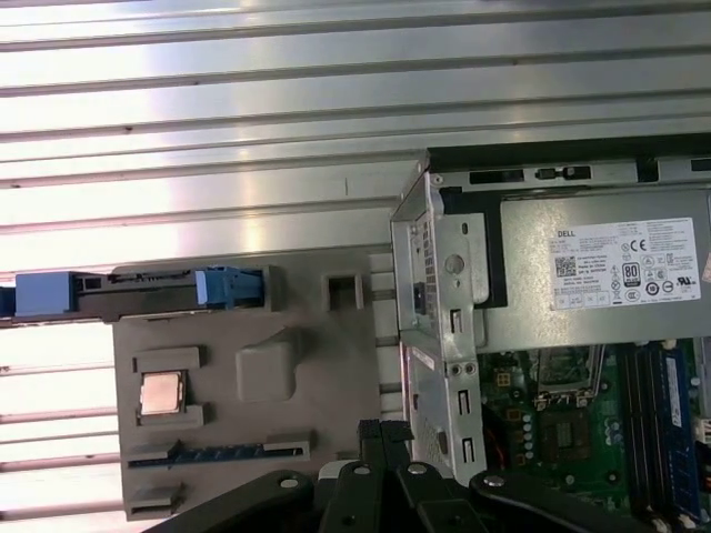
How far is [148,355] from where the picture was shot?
1.173 feet

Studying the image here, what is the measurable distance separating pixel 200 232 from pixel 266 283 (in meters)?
0.091

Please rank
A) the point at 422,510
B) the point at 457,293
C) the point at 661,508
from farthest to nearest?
1. the point at 661,508
2. the point at 457,293
3. the point at 422,510

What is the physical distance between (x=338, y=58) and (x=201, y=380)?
0.302 m

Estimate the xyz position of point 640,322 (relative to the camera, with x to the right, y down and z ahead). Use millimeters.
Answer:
(147, 26, 223)

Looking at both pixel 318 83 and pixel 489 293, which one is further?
pixel 318 83

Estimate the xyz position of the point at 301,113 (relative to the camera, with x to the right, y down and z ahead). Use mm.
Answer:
(-45, -138, 386)

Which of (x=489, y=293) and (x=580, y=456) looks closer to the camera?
(x=489, y=293)

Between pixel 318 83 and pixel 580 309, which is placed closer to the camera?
pixel 580 309

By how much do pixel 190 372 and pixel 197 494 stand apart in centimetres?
10.1

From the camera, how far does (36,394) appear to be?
1.216ft

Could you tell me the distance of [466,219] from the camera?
0.210m

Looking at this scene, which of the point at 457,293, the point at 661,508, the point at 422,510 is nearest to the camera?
the point at 422,510

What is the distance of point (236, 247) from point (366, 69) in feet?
0.637

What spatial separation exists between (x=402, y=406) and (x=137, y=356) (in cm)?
22.4

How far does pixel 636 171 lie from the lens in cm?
21.6

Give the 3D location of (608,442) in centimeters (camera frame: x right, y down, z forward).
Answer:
(21.1, 14.1, 36.1)

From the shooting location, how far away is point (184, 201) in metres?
0.380

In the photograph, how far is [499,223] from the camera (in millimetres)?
212

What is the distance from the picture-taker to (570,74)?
395mm

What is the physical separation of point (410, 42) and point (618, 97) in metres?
0.195

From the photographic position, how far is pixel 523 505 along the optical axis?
0.322 feet

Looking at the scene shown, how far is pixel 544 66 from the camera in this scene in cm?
39.4
